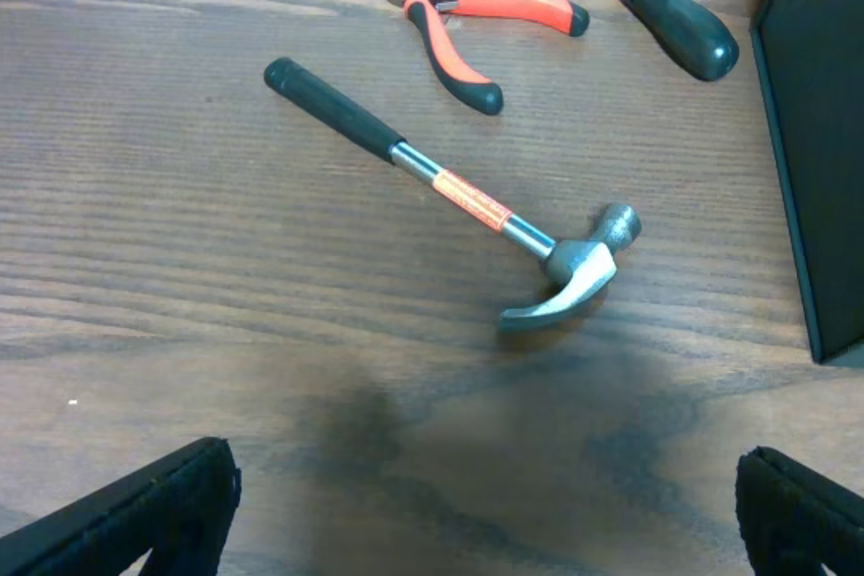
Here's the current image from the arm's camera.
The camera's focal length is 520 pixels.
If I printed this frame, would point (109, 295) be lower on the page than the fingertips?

no

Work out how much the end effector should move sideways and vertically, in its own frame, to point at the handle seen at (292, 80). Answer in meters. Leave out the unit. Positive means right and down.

-0.089, -0.054

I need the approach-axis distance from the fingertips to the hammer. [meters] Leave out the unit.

0.098

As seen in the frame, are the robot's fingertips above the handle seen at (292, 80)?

no

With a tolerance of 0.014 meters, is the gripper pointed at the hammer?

no

